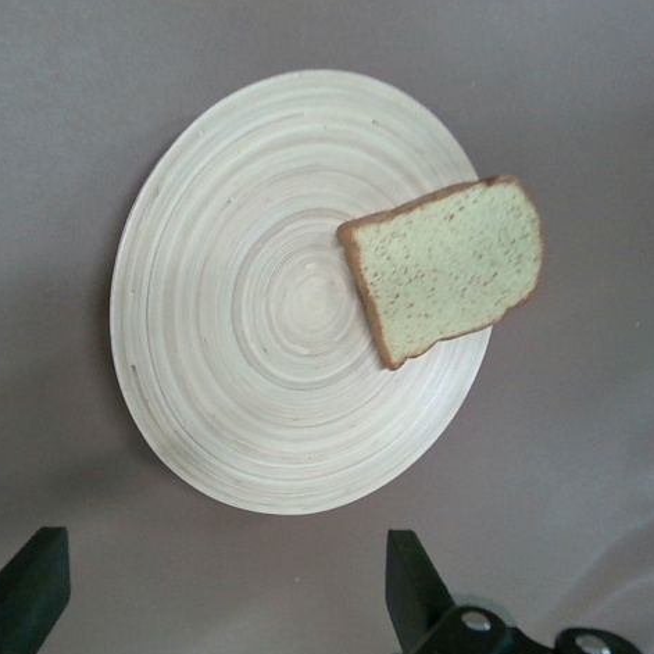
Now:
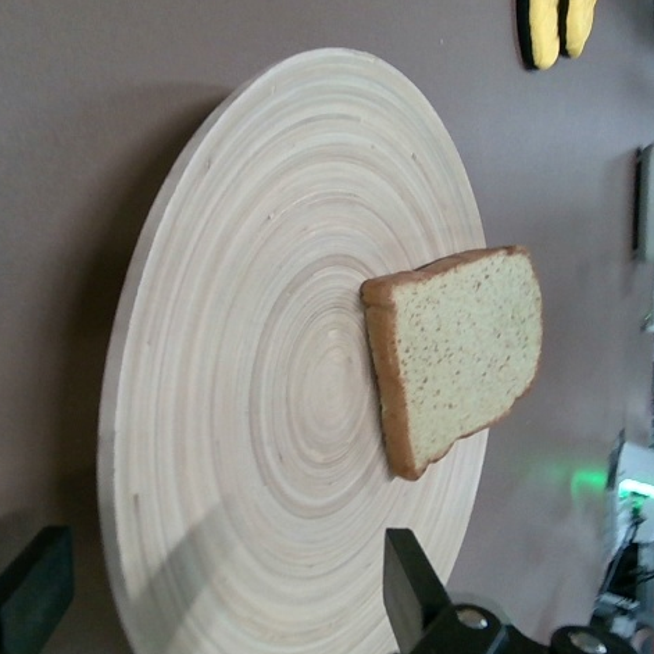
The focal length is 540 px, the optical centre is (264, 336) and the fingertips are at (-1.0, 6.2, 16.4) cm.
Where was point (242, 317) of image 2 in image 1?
[217, 265]
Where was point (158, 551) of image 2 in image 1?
[156, 396]
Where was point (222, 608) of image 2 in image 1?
[212, 432]
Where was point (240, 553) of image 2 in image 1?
[228, 404]
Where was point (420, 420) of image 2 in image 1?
[393, 326]
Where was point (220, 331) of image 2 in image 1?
[197, 276]
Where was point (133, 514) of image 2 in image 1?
[132, 375]
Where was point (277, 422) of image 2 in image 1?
[259, 328]
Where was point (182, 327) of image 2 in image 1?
[160, 279]
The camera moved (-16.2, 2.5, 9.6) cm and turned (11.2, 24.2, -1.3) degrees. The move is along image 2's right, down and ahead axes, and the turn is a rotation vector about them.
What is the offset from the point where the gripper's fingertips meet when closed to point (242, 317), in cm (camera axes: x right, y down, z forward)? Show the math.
Match in image 1: (217, 265)
Lens distortion: small
With the camera's turn undone = (217, 265) rotated by (-11.2, -24.2, 1.3) degrees = (-36, 366)
Disparity in x = -36 - 242 = -278 px
Pixels from centre = -36 - 264 = -300 px
Depth = (focal length * move right - pixels from centre * move ahead) / disparity = (540 * (-16.2) - (-300) * 9.6) / (-278) = (-8748 - (-2880)) / (-278) = -5868 / (-278) = 21.1 cm
Right of the camera = (x - centre x) * depth / focal length = (242 - 264) * 21.1 / 540 = -0.9 cm
Down from the camera = (y - centre y) * depth / focal length = (317 - 336) * 21.1 / 540 = -0.7 cm
Offset = (right, down, depth) - fingertips = (-0.9, -0.7, 21.1) - (-1.0, 6.2, 16.4) = (0.1, -6.9, 4.7) cm
Between the fingers? no
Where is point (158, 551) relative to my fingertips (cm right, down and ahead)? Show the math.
Match in image 1: (156, 396)
Lens distortion: small
With the camera's turn undone = (156, 396) rotated by (-11.2, -24.2, 1.3) degrees = (-139, 527)
Disparity in x = -139 - 158 = -297 px
Pixels from centre = -139 - 264 = -403 px
Depth = (focal length * move right - pixels from centre * move ahead) / disparity = (540 * (-16.2) - (-403) * 9.6) / (-297) = (-8748 - (-3868.8)) / (-297) = -4879.2 / (-297) = 16.4 cm
Right of the camera = (x - centre x) * depth / focal length = (158 - 264) * 16.4 / 540 = -3.2 cm
Down from the camera = (y - centre y) * depth / focal length = (551 - 336) * 16.4 / 540 = 6.5 cm
Offset = (right, down, depth) - fingertips = (-3.2, 6.5, 16.4) - (-1.0, 6.2, 16.4) = (-2.2, 0.3, 0.0) cm
Between the fingers? maybe
